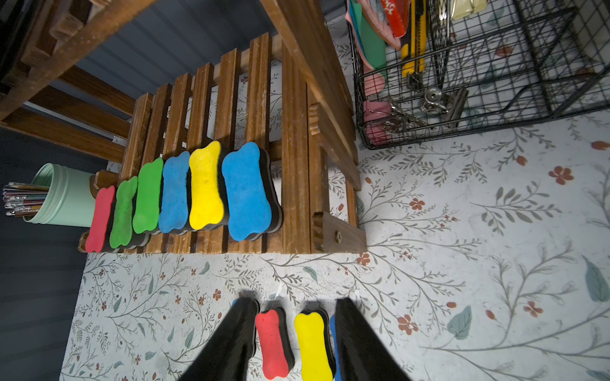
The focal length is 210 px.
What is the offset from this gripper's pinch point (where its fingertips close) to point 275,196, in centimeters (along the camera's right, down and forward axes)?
(-1.7, -4.3, 7.8)

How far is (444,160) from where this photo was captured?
10.39 inches

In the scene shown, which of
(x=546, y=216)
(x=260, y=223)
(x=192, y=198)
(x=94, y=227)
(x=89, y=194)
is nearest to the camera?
(x=260, y=223)

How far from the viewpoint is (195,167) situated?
20.0 cm

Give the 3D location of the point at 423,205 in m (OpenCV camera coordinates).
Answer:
(0.158, 0.021, 0.262)

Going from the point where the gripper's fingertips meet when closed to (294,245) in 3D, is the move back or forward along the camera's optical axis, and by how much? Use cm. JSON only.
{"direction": "forward", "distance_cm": 6.4}

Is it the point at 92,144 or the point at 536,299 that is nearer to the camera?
the point at 536,299

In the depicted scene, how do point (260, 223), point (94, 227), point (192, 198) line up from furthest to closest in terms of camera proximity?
point (94, 227) → point (192, 198) → point (260, 223)

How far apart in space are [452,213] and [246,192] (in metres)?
0.236

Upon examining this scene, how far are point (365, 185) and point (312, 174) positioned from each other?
0.513ft

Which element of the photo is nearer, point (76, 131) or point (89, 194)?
point (76, 131)

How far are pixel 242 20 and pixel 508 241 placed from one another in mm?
517

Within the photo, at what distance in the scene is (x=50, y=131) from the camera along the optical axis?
0.240 meters

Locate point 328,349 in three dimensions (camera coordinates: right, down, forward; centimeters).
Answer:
(3.9, 17.7, 25.0)

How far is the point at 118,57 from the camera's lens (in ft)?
1.586

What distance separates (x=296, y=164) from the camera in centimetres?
17.5

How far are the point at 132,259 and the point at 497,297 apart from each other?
624 millimetres

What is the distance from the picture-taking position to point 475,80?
10.56 inches

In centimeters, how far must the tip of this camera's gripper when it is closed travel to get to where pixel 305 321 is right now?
20.2

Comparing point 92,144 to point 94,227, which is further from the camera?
point 92,144

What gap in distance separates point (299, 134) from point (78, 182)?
476 mm

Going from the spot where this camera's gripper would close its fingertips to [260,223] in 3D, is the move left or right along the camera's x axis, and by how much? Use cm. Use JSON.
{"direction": "left", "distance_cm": 2.6}

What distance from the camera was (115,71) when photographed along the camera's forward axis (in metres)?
0.517

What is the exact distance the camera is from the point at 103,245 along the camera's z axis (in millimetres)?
235

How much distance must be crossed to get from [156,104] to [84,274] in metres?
0.526

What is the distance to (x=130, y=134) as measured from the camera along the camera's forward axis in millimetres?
309

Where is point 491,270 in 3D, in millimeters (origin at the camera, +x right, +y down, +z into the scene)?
(204, 81, 222)
